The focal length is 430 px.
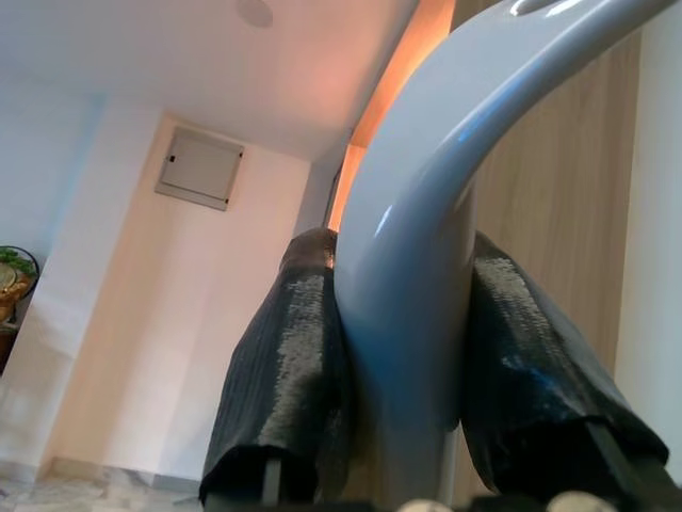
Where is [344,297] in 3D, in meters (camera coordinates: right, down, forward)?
(0.000, 0.007, 0.064)

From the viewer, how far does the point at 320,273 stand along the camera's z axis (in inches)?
2.77

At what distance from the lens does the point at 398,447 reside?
0.227ft

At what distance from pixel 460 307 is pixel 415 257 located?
0.48 inches

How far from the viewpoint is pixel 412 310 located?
0.198 ft

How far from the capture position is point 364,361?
6.3 cm

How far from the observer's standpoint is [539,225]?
0.834m

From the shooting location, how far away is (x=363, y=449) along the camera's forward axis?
6.9 centimetres

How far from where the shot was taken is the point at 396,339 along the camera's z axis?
0.062 metres

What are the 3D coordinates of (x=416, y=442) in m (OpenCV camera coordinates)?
(0.012, 0.031, 0.069)

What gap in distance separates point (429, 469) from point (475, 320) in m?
0.028

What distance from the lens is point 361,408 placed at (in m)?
0.066

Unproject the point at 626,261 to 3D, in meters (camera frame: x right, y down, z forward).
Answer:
(0.579, 0.029, 0.880)

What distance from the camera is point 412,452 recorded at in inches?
2.77

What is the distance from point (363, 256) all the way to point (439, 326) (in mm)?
15
